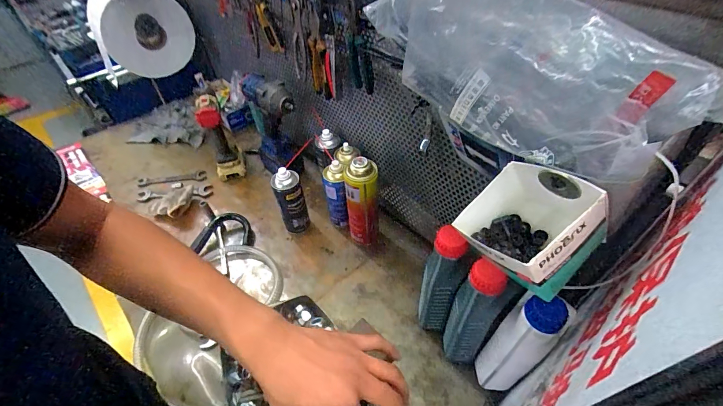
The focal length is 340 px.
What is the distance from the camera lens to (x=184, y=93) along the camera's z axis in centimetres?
121.3

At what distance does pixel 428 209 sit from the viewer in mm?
759

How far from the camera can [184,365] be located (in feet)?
2.07

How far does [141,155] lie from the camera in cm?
107.0

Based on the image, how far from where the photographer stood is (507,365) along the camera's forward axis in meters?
0.49

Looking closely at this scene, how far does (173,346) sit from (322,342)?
471mm

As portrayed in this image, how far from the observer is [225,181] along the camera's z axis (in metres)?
0.98

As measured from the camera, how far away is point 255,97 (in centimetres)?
80.7

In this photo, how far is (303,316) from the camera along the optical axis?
43.6cm

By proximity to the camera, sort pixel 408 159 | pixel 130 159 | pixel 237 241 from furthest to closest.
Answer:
pixel 130 159 > pixel 237 241 > pixel 408 159

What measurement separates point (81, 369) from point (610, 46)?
653 mm

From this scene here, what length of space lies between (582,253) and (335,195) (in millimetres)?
535

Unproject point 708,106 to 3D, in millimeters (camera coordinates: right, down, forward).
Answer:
(286, -79, 277)

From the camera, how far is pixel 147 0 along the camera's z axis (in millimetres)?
914

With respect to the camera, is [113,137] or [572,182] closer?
[572,182]

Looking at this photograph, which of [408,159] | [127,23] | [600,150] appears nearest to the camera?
[600,150]

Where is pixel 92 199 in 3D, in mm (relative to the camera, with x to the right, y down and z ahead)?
(-286, -4, 358)

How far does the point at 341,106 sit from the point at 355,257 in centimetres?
35.9

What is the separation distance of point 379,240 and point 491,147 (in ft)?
1.54

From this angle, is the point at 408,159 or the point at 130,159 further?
the point at 130,159

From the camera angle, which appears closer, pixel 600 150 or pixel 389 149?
pixel 600 150

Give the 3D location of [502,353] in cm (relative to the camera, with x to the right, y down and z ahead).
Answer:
(19.9, 21.2, 47.5)

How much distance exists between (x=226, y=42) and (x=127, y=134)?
0.48 metres
